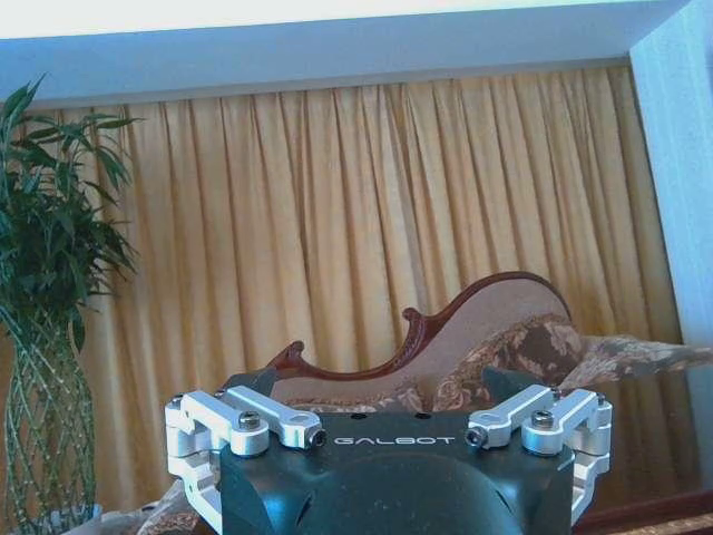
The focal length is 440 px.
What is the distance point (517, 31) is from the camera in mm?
2212

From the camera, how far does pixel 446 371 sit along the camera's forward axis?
1986mm

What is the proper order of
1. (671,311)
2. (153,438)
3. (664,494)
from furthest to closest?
(671,311) > (153,438) > (664,494)

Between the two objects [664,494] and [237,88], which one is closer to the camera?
[664,494]

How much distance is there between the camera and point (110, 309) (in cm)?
243.8

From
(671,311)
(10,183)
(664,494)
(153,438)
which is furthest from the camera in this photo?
(671,311)

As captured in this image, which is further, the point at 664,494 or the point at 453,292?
the point at 453,292

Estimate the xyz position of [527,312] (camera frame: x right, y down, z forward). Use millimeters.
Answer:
(806, 186, 2095)

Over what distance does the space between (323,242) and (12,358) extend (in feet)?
5.77

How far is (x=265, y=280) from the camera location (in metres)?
2.57

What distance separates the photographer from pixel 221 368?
2.50 m

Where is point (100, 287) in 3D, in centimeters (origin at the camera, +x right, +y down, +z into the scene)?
(-142.3, 7.3, 240.1)

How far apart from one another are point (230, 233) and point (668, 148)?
247.5 cm

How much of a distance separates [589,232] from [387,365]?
168.8 cm

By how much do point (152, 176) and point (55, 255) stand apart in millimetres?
920

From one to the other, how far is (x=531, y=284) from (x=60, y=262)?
212.3 centimetres

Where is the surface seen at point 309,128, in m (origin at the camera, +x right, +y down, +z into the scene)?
(-0.304, -0.884, 2.672)

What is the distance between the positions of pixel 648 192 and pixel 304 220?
2275 mm

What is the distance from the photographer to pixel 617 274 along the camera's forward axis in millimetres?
2877

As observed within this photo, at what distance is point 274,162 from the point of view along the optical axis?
262.3 cm

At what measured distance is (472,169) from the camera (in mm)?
2808

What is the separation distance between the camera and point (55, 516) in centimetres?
176.2

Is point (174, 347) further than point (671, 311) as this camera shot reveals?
No
